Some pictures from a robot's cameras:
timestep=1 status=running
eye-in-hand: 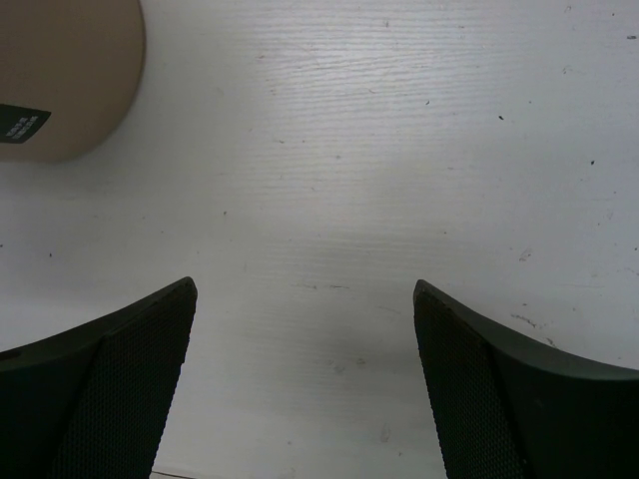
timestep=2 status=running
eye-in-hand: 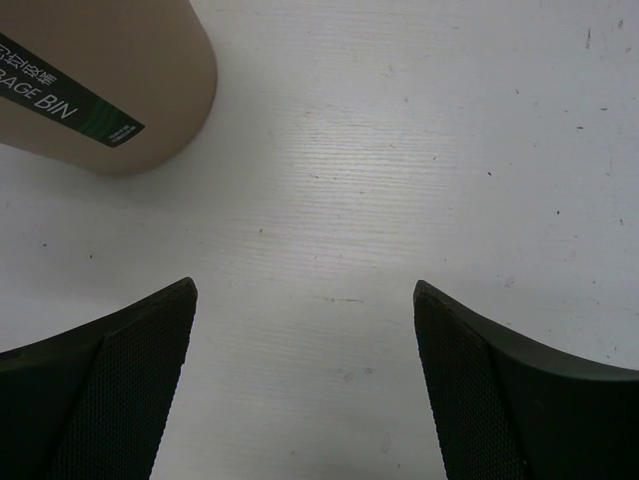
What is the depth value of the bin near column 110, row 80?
~0.206 meters.
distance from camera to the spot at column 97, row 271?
~0.316 meters.
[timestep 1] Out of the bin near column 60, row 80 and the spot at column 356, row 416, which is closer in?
The bin near column 60, row 80.
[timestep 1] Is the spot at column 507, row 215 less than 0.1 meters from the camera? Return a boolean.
False
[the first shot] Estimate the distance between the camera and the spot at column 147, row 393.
~0.109 meters.
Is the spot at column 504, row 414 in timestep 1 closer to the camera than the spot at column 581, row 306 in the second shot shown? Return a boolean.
True
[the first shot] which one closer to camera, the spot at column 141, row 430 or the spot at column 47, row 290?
The spot at column 141, row 430.
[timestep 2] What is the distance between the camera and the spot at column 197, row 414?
~0.295 meters.
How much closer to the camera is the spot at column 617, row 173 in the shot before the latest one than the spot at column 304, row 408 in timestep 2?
0.076 meters.
